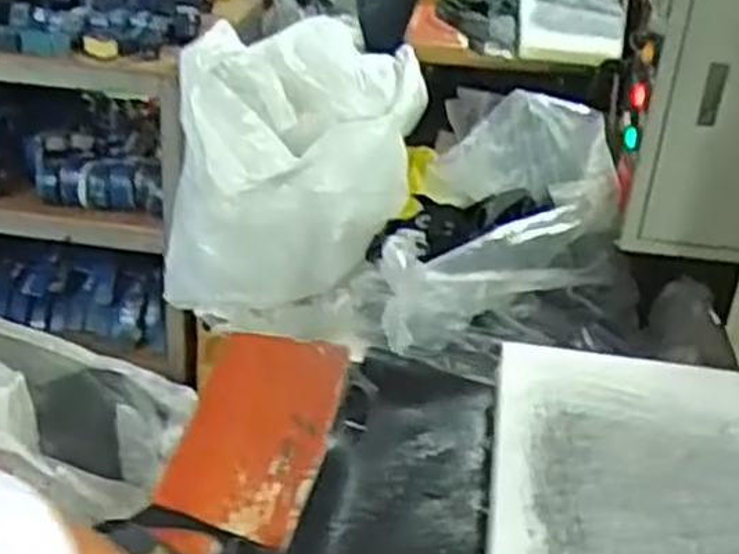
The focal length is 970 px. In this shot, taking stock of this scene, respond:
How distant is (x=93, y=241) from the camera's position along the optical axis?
156.8 cm

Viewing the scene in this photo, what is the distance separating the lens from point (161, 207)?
152.0 cm

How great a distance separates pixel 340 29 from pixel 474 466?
0.957 meters

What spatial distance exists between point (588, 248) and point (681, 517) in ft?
2.327

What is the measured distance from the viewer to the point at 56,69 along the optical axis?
1.269 m

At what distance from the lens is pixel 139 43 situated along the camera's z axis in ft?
4.591

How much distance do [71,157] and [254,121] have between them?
37.9cm

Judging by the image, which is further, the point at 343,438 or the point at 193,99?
the point at 193,99

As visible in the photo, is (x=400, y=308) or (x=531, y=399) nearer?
(x=531, y=399)

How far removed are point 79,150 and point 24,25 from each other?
0.261 metres

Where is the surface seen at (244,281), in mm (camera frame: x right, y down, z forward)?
(-191, 8, 1490)

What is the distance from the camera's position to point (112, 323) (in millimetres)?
1740

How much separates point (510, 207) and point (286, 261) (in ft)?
1.154

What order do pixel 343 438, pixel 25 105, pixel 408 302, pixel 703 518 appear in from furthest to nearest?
pixel 25 105 > pixel 408 302 > pixel 343 438 > pixel 703 518

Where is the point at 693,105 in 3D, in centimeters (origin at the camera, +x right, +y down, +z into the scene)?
(43.2, -22.8, 131.0)

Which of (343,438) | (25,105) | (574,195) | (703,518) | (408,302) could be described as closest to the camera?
(703,518)

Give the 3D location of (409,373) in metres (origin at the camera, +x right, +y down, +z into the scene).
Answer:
(0.034, 0.081, 0.818)

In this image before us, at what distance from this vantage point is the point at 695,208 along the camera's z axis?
1325mm

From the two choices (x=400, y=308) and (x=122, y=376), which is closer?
(x=400, y=308)

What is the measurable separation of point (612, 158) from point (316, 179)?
44.9 cm

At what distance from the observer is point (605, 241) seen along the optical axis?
1.403 metres

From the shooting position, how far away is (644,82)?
1.344m

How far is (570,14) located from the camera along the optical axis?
1.783 meters
